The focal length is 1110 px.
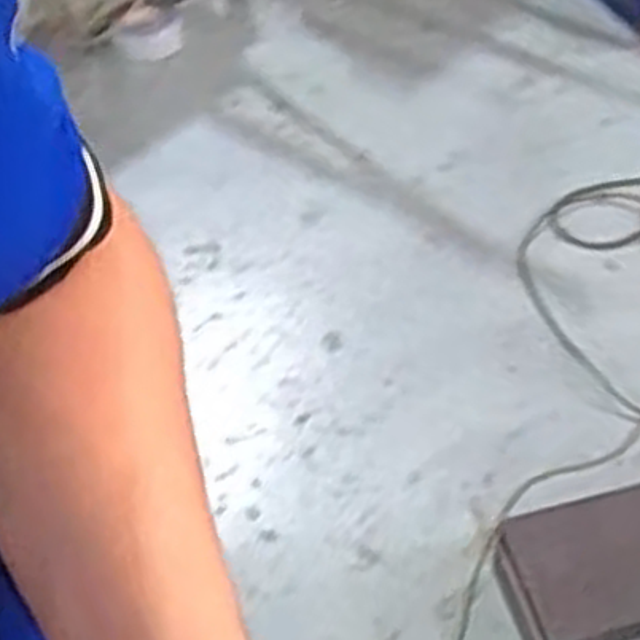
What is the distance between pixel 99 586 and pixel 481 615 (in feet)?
4.098

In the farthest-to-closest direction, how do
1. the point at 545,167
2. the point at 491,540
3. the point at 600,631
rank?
the point at 545,167 → the point at 491,540 → the point at 600,631

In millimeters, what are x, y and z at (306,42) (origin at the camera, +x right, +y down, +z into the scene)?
(-28, -631, 2574)

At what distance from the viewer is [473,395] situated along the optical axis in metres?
1.794

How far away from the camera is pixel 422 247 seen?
6.843 feet

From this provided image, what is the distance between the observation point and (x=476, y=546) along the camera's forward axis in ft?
5.241

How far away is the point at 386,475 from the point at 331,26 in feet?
4.337

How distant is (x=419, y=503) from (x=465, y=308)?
0.428 meters

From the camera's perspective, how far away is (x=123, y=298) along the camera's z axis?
408 mm

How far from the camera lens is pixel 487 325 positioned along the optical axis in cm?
192.6

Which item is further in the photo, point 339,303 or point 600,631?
point 339,303

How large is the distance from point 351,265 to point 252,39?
78.9 centimetres

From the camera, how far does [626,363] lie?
1835mm

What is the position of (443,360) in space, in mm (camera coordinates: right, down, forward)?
(209, 69, 1862)

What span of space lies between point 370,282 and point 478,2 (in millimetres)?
1018

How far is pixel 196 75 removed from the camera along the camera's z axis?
8.089 feet

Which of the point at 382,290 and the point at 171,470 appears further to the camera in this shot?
the point at 382,290

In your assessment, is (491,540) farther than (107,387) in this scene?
Yes

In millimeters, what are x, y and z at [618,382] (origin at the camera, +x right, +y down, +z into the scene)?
(498, 104, 1812)

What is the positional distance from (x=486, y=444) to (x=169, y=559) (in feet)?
4.604

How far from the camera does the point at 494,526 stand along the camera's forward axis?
159.1cm

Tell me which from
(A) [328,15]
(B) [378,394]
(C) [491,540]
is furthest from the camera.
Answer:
(A) [328,15]

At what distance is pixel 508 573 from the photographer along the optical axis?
60.88 inches
